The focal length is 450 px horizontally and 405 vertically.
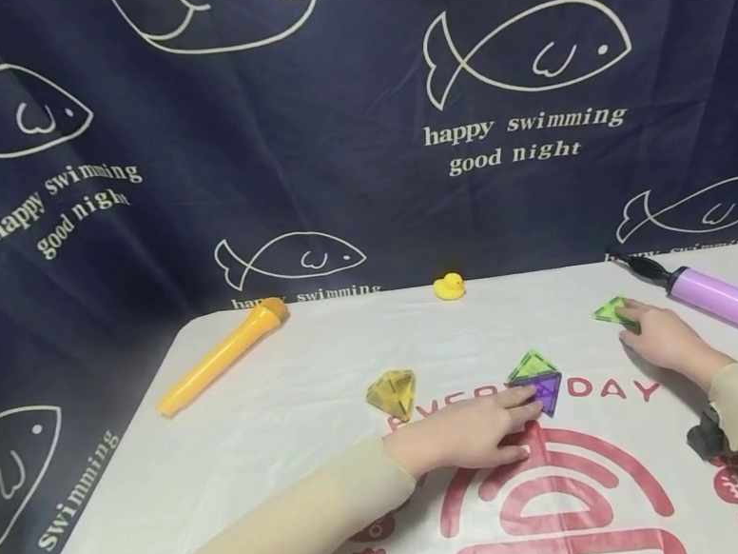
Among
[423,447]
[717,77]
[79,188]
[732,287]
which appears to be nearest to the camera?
[423,447]

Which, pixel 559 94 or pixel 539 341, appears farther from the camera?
pixel 539 341

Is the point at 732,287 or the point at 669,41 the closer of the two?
the point at 669,41

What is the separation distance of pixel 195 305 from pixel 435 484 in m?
0.517

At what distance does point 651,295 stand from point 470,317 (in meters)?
0.272

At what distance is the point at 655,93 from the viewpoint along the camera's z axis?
19.39 inches

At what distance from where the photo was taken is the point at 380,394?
1.882ft

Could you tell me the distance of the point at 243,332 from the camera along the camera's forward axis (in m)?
0.726

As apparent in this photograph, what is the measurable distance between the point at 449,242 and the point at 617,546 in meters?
0.465

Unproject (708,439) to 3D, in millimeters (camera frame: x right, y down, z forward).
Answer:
(346, 186, 409)

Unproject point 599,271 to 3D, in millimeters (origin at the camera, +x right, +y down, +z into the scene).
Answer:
(369, -11, 670)

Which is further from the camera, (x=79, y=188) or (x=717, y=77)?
(x=79, y=188)

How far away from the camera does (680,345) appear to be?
464mm

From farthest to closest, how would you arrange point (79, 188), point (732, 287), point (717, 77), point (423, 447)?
1. point (79, 188)
2. point (732, 287)
3. point (717, 77)
4. point (423, 447)

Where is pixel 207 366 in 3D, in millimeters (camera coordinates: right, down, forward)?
(-228, 143, 694)

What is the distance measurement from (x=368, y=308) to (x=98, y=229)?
401 millimetres

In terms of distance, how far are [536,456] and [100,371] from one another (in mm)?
577

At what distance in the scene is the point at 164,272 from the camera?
76.1cm

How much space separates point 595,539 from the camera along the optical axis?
0.404m

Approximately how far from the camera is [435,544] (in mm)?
445

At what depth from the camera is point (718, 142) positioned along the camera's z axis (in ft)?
1.728

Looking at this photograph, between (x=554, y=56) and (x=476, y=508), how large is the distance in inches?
21.92

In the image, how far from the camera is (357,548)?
466 mm
